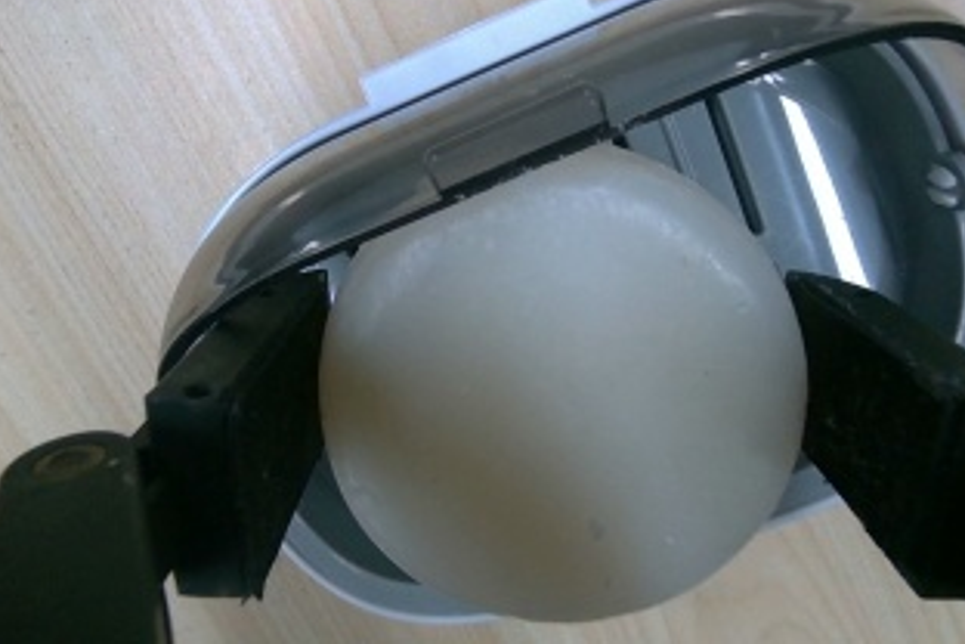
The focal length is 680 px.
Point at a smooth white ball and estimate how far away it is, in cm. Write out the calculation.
Pixel: (564, 373)
Opposite edges: (347, 495), (787, 303)
Apparent size = √((787 − 347)² + (495 − 303)²) = 480 px
Actual size ≈ 5.8 cm
Distance = focal length × actual size / apparent size = 680 × 5.8 / 480 = 8.2 cm
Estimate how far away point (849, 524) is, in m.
0.169
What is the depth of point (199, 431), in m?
0.065
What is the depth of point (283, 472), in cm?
7.7
